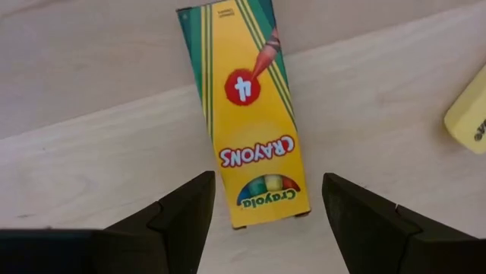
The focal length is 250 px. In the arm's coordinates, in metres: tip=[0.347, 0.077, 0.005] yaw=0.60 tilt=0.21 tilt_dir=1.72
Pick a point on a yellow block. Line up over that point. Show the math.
Yellow block: at (467, 114)
Where the gripper would land: (268, 182)
Error right in the picture ~ 0.096 m
Error up in the picture ~ 0.029 m
Picture right, in the arm's axes = (cos(yaw), sin(yaw)) = (cos(0.60), sin(0.60)) = (0.825, 0.565)
Picture up, in the arm's axes = (-sin(yaw), cos(yaw)) = (-0.565, 0.825)
Move = error right * picture right + error up * picture up = 0.096 * (0.825, 0.565) + 0.029 * (-0.565, 0.825) = (0.063, 0.078) m
Target = tip + move = (0.347, 0.077) + (0.063, 0.078) = (0.410, 0.155) m
Distance to move = sqrt(0.063**2 + 0.078**2) = 0.100 m
Lined up before moving (within 0.02 m)? 0.100 >= 0.02, so no
